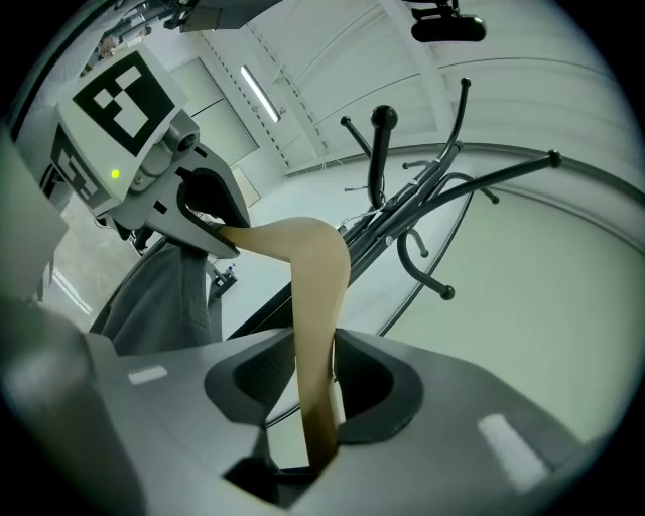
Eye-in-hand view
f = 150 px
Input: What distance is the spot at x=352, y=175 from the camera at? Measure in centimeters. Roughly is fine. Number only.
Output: 164
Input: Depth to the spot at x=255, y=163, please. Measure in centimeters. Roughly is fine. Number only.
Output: 377
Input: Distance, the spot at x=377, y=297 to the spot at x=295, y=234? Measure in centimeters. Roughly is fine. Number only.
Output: 57
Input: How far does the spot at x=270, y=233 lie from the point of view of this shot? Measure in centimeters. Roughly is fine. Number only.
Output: 13
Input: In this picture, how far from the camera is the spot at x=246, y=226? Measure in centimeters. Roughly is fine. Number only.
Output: 17
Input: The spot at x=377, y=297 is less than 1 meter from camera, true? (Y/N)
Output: Y
